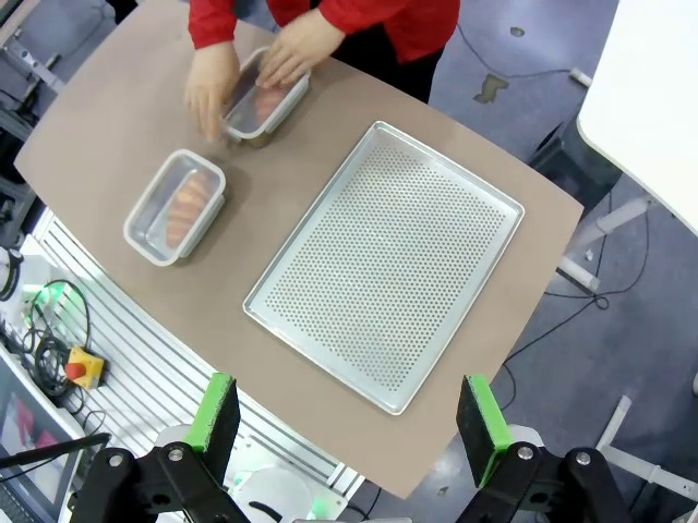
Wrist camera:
Q: In three-dimensional space, how far apart are point (649, 163) and the tray at (383, 263)? In centimetres, please. Tell me briefly.
A: Just about 61.0 centimeters.
Q: How far is the tray at (383, 263) from me, looking through this camera? In centimetres, please. Tell me briefly.
A: 63.3 centimeters.
Q: In this picture, how far from the camera is point (314, 248)? In centimetres, please. Tell me briefly.
A: Approximately 64.4 centimeters.
Q: Roughly how far is point (268, 463) from point (686, 201) in the actual scene? In centimetres, please. Answer in a sentence.
A: I'd say 103.4 centimeters.
Q: Estimate depth: point (268, 463). In centimetres, please. Tell me briefly.
A: 70.4 centimeters from the camera.
Q: What's the distance from my viewpoint to point (648, 241)? In centimetres, please. Tell me briefly.
A: Close to 145.7 centimeters.
Q: How far apart are point (314, 248) and point (396, 482) in real space, point to point? In centimetres, please. Answer in a sentence.
A: It's about 40.7 centimeters.
